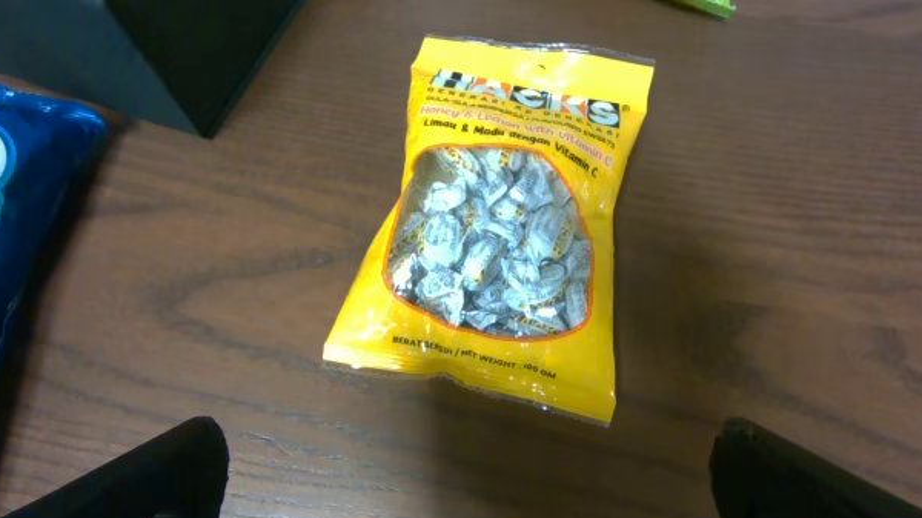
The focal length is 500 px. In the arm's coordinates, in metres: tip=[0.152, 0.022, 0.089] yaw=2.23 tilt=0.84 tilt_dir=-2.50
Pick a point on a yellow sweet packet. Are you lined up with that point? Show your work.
Yellow sweet packet: at (480, 300)
Going straight down, the gripper lands at: (461, 474)
Error right in the picture ≈ 0.005 m
Error up in the picture ≈ 0.059 m
Picture right, in the arm's axes = (cos(yaw), sin(yaw)) = (cos(2.23), sin(2.23)) = (-0.612, 0.790)
Picture up, in the arm's axes = (-sin(yaw), cos(yaw)) = (-0.790, -0.612)
Move = error right × picture right + error up × picture up = 0.005 × (-0.612, 0.790) + 0.059 × (-0.790, -0.612) = (-0.050, -0.032) m
New position = tip + move = (0.152, 0.022) + (-0.050, -0.032) = (0.102, -0.010) m
Length of the move = √((-0.050)² + (-0.032)²) = 0.059 m
Lined up (within 0.02 m)? 0.059 ≥ 0.02, so no
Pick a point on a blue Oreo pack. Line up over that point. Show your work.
Blue Oreo pack: at (43, 132)
Going straight down, the gripper lands at: (461, 474)
Error right in the picture ≈ -0.177 m
Error up in the picture ≈ 0.128 m
Picture right, in the arm's axes = (cos(yaw), sin(yaw)) = (cos(2.23), sin(2.23)) = (-0.612, 0.790)
Picture up, in the arm's axes = (-sin(yaw), cos(yaw)) = (-0.790, -0.612)
Move = error right × picture right + error up × picture up = -0.177 × (-0.612, 0.790) + 0.128 × (-0.790, -0.612) = (0.007, -0.218) m
New position = tip + move = (0.152, 0.022) + (0.007, -0.218) = (0.159, -0.196) m
Length of the move = √(0.007² + (-0.218)²) = 0.218 m
Lined up to begin with (within 0.02 m)? 0.218 ≥ 0.02, so no
